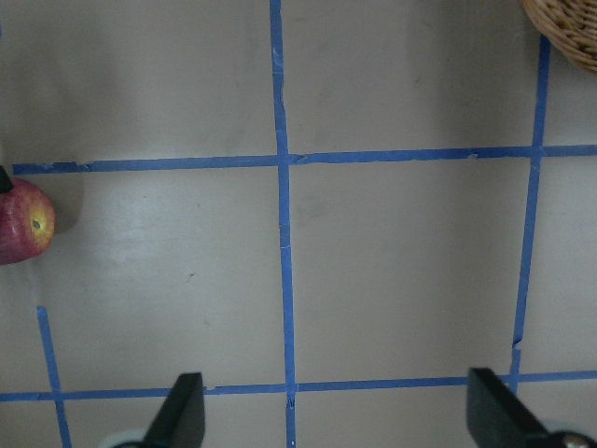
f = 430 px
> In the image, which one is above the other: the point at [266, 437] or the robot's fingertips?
The robot's fingertips
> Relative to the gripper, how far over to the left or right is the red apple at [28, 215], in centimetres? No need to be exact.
24 cm to the left
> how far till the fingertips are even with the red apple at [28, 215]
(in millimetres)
Roughly 204 mm
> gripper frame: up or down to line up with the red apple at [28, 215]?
Up
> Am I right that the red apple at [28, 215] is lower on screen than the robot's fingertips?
No
